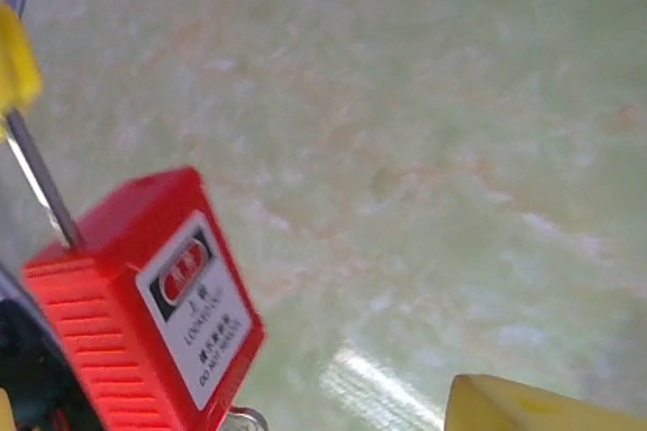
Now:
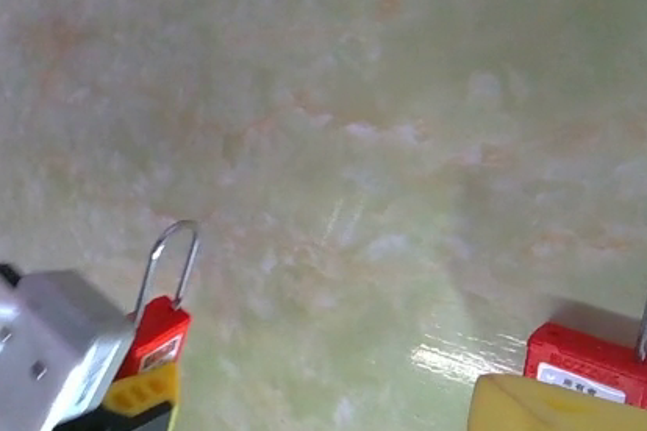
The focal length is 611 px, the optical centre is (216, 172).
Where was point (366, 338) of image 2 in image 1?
hidden
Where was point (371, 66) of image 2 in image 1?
[576, 170]
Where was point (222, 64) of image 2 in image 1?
[405, 102]
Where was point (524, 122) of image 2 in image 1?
out of view
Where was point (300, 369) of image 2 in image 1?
[376, 409]
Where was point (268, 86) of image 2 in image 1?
[450, 143]
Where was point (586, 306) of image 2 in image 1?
out of view
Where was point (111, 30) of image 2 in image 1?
[285, 19]
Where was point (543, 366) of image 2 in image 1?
out of view
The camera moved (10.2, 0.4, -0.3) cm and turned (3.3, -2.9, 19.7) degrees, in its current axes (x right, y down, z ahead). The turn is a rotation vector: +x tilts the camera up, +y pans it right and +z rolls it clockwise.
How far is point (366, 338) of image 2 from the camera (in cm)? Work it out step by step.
Match in image 1: hidden, so can't triangulate
Estimated depth ≈ 29.4 cm
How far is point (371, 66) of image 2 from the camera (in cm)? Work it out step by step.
Match in image 1: (576, 170)
Lens distortion: small
Without the rotation = (576, 170) rotated by (-3.3, 2.9, -19.7) degrees = (600, 75)
Disparity in x = 600 - 371 = 229 px
Pixels from centre = 600 - 216 = 384 px
Depth = (focal length * move right - pixels from centre * move ahead) / disparity = (611 * 10.2 - 384 * (-0.3)) / 229 = (6232.2 - (-115.2)) / 229 = 6347.4 / 229 = 27.7 cm
